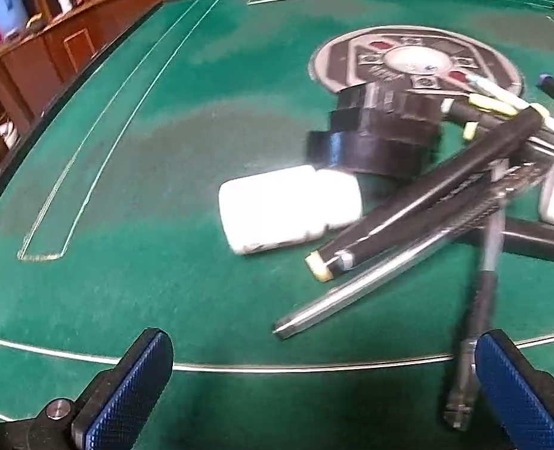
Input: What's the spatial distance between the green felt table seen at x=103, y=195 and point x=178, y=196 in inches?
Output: 2.5 in
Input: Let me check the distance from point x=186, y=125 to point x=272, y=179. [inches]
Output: 5.5 in
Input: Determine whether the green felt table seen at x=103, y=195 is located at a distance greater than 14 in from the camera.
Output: nope
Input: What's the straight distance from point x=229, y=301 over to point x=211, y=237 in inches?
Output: 1.6 in
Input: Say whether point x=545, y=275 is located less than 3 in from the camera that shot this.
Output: nope
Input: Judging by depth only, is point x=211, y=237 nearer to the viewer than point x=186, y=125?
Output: yep
